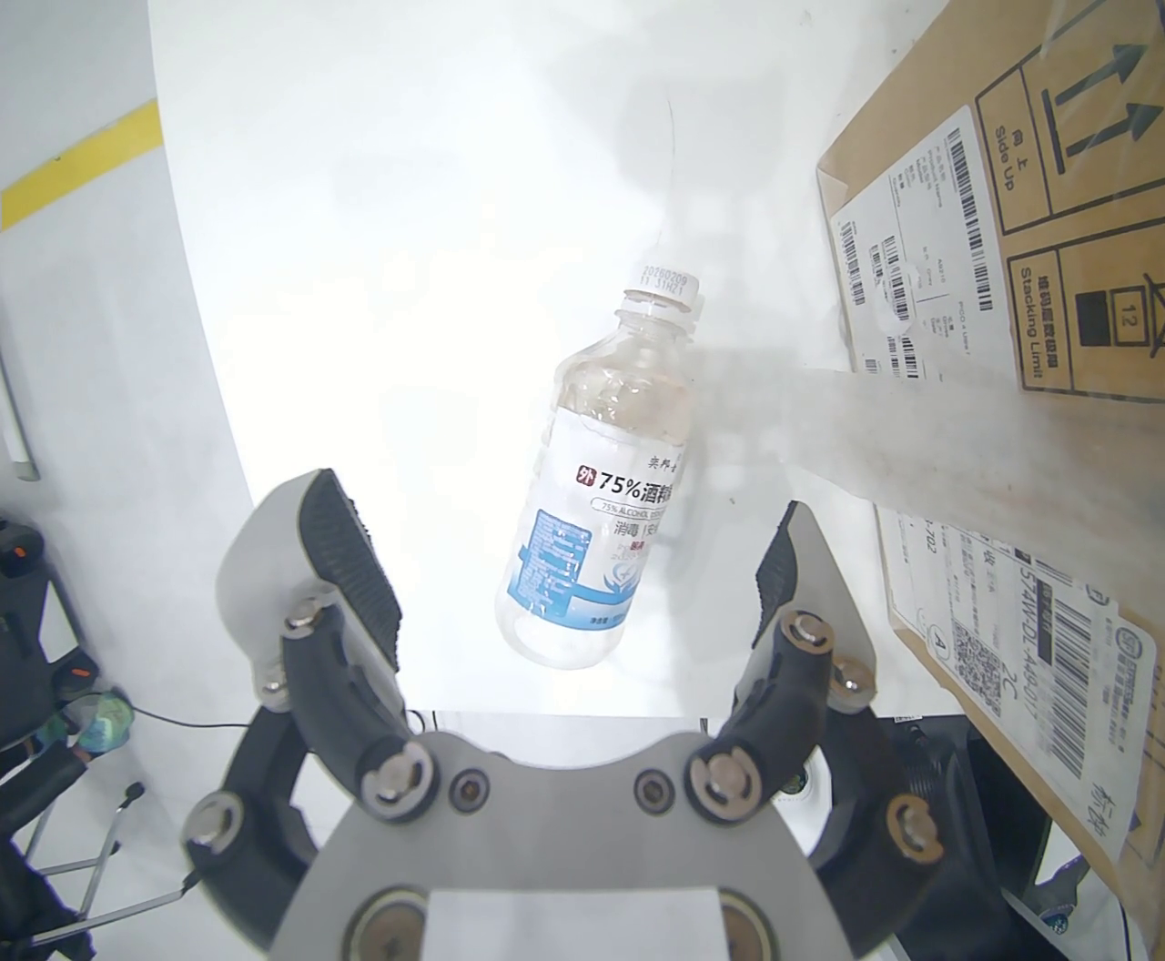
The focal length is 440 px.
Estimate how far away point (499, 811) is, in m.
0.055
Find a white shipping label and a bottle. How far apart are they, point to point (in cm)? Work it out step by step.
White shipping label: at (1001, 635), depth ≈ 13.3 cm
Bottle: at (608, 465), depth ≈ 17.0 cm
Gap across the image ≈ 13.9 cm
Depth gap = 17.0 - 13.3 = 3.7 cm
Total distance = √(gap across the image² + depth gap²) = √(13.9² + 3.7²) = 14.4 cm
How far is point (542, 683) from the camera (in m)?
0.281
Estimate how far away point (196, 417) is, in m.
1.000
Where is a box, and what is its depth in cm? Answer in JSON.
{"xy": [993, 195], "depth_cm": 9.3}
